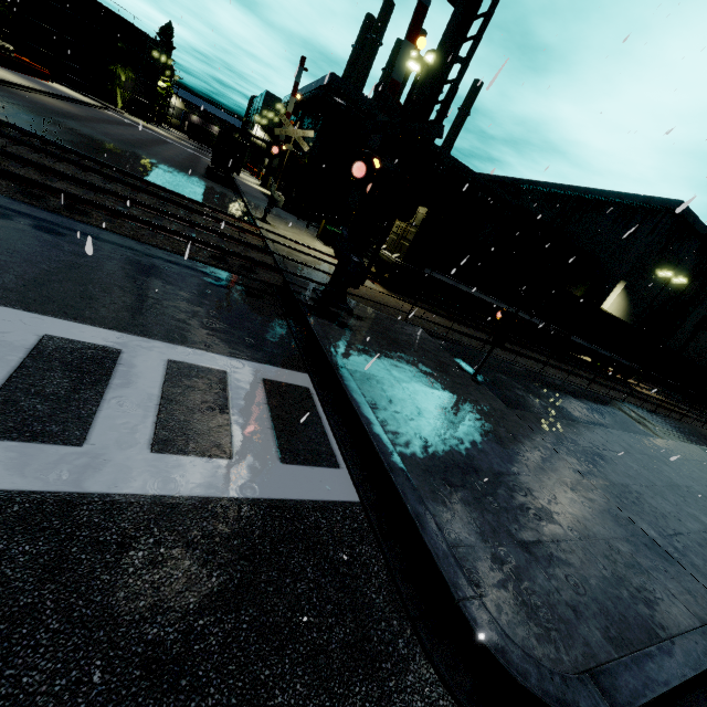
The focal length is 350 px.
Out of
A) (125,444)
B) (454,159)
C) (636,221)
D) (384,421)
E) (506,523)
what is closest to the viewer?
(125,444)

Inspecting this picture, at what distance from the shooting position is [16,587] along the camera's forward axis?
227cm

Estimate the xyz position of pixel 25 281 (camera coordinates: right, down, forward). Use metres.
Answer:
(-4.84, -1.07, 5.22)

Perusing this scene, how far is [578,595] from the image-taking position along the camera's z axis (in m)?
4.13

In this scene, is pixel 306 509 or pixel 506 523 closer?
pixel 306 509

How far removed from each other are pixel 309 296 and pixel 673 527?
982cm

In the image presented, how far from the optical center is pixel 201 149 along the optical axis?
6831 centimetres

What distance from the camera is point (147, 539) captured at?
9.37 feet

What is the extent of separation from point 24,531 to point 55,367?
2.12 meters

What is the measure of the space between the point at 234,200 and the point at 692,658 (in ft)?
88.2

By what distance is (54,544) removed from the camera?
256 centimetres

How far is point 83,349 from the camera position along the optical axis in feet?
14.7

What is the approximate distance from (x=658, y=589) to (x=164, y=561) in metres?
6.44

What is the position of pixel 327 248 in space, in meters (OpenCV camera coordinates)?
(-1.57, -6.39, 21.42)

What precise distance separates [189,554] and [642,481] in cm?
1061

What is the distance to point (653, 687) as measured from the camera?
3.42 m

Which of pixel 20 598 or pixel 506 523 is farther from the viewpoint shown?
pixel 506 523

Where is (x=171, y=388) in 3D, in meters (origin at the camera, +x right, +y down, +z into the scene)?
(-2.35, 0.45, 4.58)

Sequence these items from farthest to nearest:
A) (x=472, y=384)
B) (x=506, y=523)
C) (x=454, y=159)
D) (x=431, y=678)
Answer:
1. (x=454, y=159)
2. (x=472, y=384)
3. (x=506, y=523)
4. (x=431, y=678)

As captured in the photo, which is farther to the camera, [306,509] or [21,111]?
[21,111]

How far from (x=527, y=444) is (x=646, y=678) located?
4417 millimetres

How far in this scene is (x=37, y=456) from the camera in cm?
305

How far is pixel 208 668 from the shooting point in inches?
91.7
